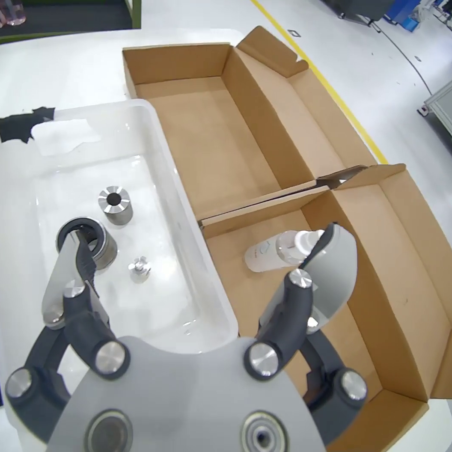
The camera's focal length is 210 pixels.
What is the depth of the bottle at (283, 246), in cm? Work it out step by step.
Actual size ≈ 3.8 cm
Opposite edges: (281, 233), (287, 266)
Size in pixels = √((287 − 281)² + (266 − 233)²) = 34 px
Distance from the camera = focal length × actual size ÷ size in pixels = 210 × 3.8 ÷ 34 = 23.5 cm
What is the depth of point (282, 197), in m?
0.281
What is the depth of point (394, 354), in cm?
25.9
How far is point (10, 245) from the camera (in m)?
0.217
